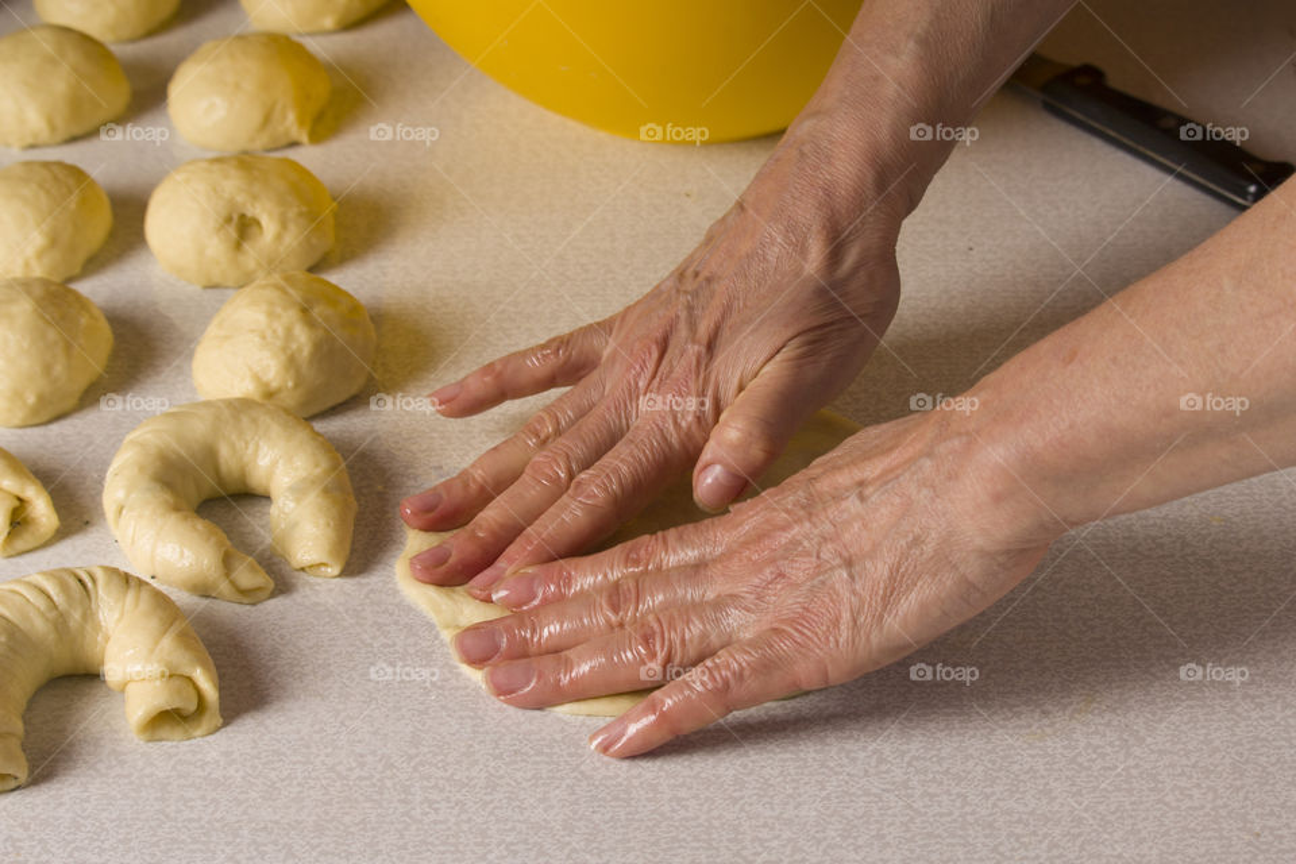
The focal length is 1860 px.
<question>I want to know how far the flattened dough piece @ <651, 520> is from the camera. Give it in mm.</question>
<answer>approximately 560 mm</answer>
<question>Tell me how far into the scene the round dough ball @ <238, 219> sits, measured from the camera. Give it in mm.</question>
<answer>approximately 640 mm</answer>
<question>Is the spot at pixel <350, 396> more remote from the camera than the spot at pixel <92, 656>?</question>
<answer>yes</answer>
<question>what depth is the spot at pixel <663, 232> at
Give it in mm.</question>
<answer>approximately 675 mm</answer>
<question>At what distance from the camera does the spot at pixel <92, 743> appear, in mm?</question>
<answer>approximately 508 mm</answer>
